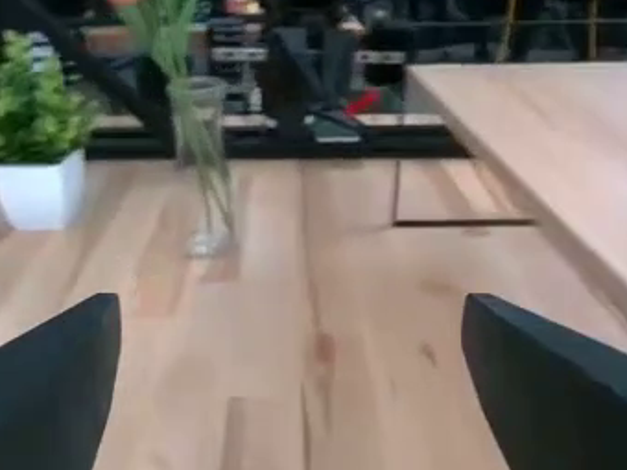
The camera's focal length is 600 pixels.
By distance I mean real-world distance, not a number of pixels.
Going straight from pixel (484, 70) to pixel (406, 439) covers 11.8 inches.
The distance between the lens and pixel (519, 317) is 3.8 inches.
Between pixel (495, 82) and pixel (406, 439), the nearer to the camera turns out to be pixel (406, 439).
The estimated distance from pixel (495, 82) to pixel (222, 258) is 10.0 inches.
